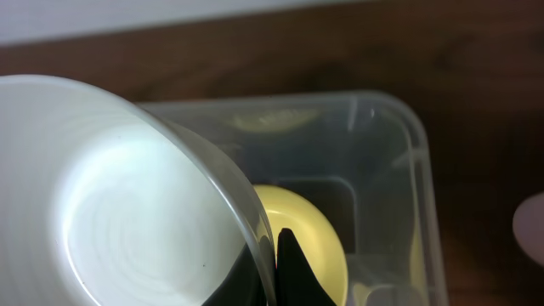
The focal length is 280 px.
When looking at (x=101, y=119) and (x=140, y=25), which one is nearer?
(x=101, y=119)

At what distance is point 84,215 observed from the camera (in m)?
0.122

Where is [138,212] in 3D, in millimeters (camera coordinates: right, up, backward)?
(-57, -26, -120)

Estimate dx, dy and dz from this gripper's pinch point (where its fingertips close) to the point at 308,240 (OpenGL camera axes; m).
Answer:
(0.025, -0.021, -0.081)

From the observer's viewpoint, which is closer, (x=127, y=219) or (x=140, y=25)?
(x=127, y=219)

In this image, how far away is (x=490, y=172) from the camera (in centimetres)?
23.7

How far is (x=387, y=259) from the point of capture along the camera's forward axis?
9.14 inches

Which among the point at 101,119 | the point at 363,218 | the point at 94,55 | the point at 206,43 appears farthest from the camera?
the point at 94,55

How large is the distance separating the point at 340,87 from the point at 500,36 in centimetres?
16.4

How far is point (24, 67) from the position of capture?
0.376 m

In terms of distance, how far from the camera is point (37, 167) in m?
0.115

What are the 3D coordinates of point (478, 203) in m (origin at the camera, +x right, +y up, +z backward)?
(0.178, -0.044, -0.232)

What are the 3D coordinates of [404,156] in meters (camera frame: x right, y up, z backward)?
(0.066, -0.002, -0.135)

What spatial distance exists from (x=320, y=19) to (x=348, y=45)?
0.156ft

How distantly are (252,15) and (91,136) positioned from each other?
10.88 inches

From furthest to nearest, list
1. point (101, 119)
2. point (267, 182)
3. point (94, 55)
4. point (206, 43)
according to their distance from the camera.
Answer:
point (94, 55) → point (206, 43) → point (267, 182) → point (101, 119)

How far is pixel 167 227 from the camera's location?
0.391 feet

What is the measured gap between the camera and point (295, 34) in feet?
1.034

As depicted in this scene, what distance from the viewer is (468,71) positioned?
26.7 cm

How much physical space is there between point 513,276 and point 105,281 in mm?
282

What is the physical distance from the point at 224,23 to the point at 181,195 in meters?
0.284

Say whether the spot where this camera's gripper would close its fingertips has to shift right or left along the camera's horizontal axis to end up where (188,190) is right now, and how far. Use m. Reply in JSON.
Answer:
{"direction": "left", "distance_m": 0.034}

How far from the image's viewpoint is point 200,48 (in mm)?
334

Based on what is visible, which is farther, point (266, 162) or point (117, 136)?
point (266, 162)

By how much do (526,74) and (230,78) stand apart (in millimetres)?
291

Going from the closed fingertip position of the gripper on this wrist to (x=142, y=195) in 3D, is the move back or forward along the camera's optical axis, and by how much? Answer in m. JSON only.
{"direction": "forward", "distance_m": 0.024}

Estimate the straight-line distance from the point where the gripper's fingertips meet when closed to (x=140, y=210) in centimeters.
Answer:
6.2
